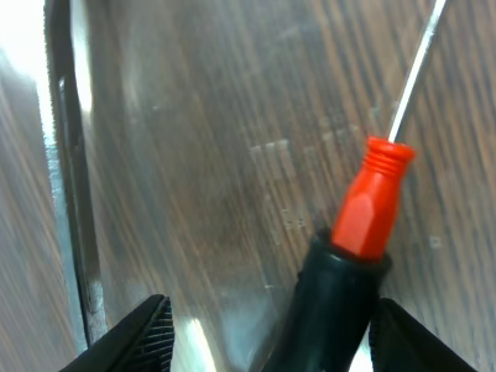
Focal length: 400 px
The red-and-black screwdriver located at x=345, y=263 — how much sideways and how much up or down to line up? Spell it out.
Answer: two centimetres right and two centimetres up
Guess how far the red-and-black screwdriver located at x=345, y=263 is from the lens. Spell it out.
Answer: eight centimetres
